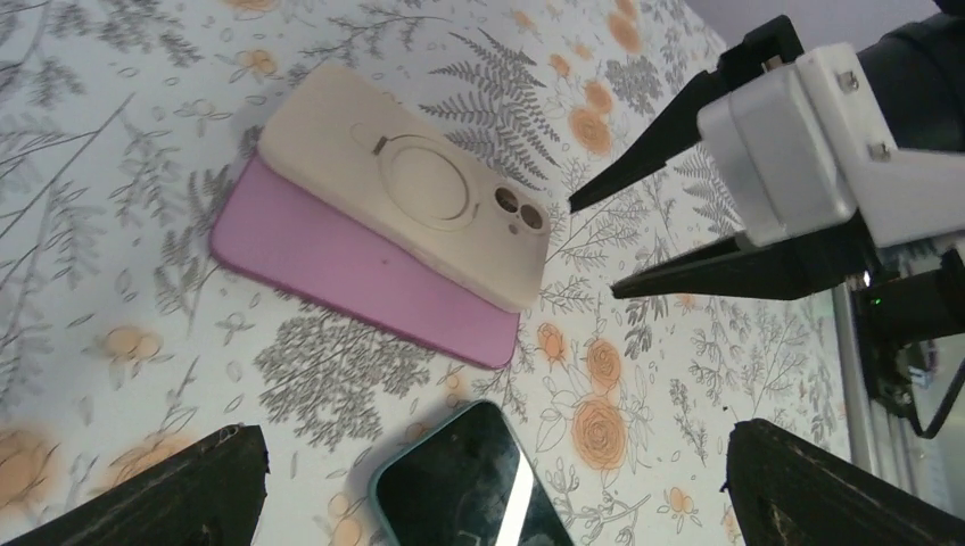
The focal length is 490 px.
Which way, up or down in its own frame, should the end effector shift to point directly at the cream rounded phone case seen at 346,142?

Up.

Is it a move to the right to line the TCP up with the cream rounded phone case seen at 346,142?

Nope.

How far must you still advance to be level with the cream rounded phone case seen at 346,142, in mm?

158mm.

